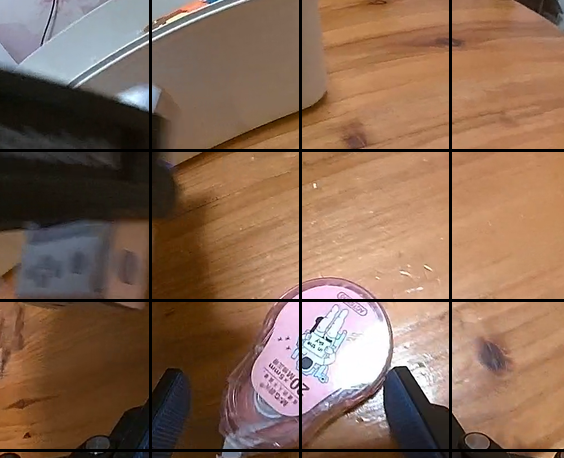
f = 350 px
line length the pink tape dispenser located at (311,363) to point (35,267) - 9.6 centimeters
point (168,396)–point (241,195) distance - 11.4 centimeters
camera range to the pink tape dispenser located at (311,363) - 10.9 centimeters
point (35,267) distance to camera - 8.9 centimeters
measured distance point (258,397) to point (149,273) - 9.4 centimeters
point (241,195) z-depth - 18.2 centimeters
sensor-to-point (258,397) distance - 10.9 centimeters
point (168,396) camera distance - 9.1 centimeters
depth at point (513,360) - 10.5 centimeters
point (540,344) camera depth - 10.4 centimeters
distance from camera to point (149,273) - 17.1 centimeters
